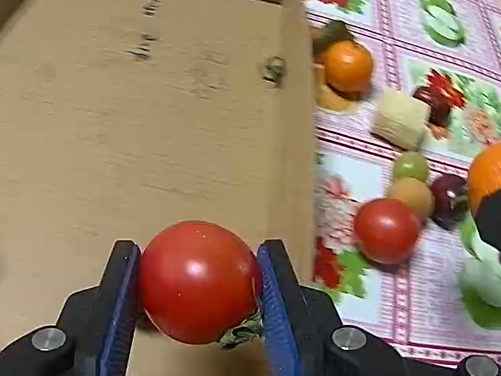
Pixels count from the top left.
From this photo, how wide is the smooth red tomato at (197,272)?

3.1 centimeters

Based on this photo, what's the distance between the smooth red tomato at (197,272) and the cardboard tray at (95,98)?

16.5 centimeters

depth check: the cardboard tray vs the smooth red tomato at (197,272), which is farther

The cardboard tray

